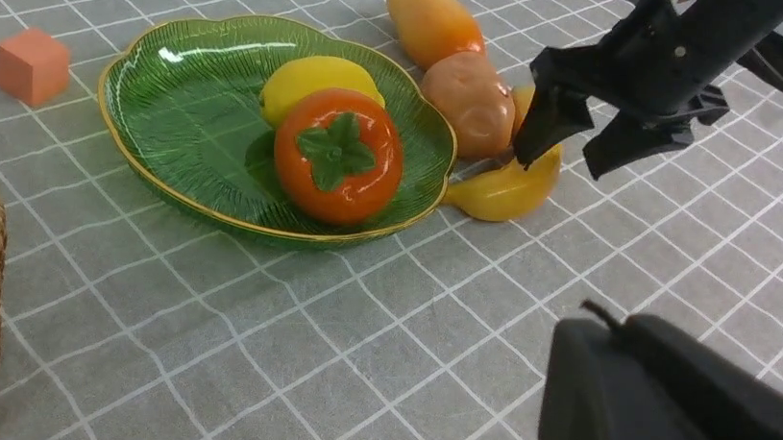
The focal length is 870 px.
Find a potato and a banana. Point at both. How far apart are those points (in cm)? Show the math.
Potato: at (464, 87), depth: about 66.5 cm
Banana: at (499, 196), depth: about 62.2 cm
Difference across the image: about 8.3 cm
Depth difference = 66.5 - 62.2 = 4.3 cm
Distance = sqrt(difference across the image^2 + depth difference^2) = sqrt(8.3^2 + 4.3^2) = 9.3 cm
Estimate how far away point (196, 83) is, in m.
0.690
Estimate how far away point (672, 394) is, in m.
0.096
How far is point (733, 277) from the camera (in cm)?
67.2
